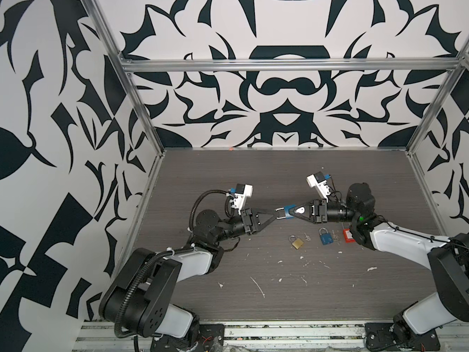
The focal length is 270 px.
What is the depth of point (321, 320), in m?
0.795
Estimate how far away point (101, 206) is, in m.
0.874
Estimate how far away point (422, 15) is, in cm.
84.5
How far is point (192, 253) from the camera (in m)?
0.604
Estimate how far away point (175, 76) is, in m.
1.006
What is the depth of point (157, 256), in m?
0.508
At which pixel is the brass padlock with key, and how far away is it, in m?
(296, 242), 0.947 m
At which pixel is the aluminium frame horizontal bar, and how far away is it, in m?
(294, 65), 0.957 m
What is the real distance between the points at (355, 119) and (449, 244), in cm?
77.8
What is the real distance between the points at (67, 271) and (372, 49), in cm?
116.5
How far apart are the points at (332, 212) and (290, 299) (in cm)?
32.4
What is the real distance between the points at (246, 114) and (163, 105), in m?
0.343
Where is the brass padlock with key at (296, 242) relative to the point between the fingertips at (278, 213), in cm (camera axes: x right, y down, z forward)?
6.8, 13.0, 19.0
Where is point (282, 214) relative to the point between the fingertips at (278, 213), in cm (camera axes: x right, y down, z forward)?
1.0, 0.2, -0.2
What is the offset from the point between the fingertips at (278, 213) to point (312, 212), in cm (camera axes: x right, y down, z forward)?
9.5, -0.7, -2.0
